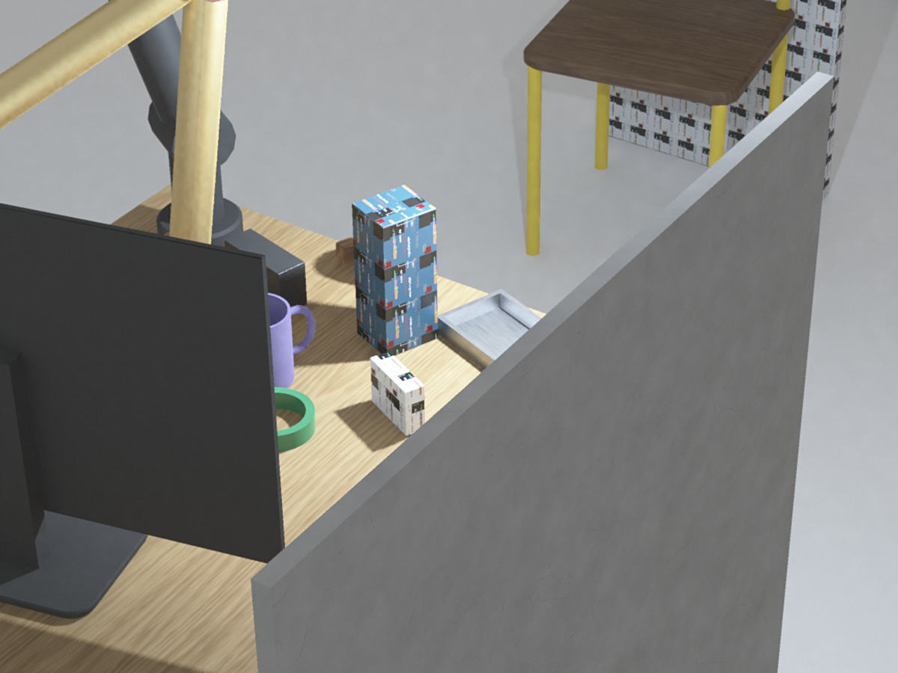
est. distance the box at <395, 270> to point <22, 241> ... 0.6 m
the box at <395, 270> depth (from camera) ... 2.7 m
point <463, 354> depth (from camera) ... 2.8 m
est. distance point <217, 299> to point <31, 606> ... 0.4 m
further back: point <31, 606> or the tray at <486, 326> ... the tray at <486, 326>
